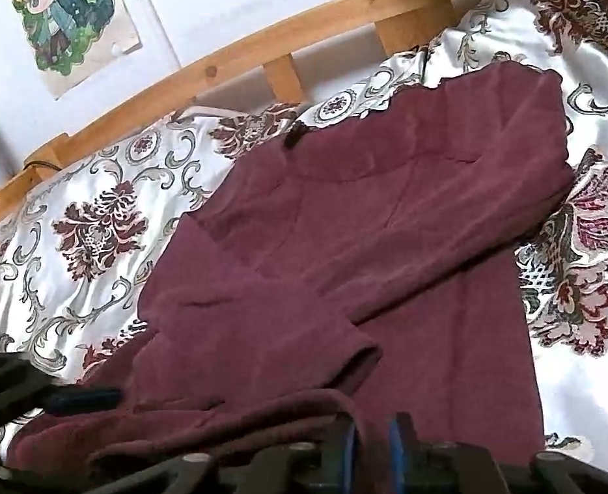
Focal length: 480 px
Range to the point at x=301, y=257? Roughly 41.7 cm
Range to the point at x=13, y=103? Roughly 94.3 cm
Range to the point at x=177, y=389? Roughly 31.2 cm
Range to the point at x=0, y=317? Roughly 54.1 cm
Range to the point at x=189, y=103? Roughly 80.6 cm
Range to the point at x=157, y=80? Roughly 86.1 cm
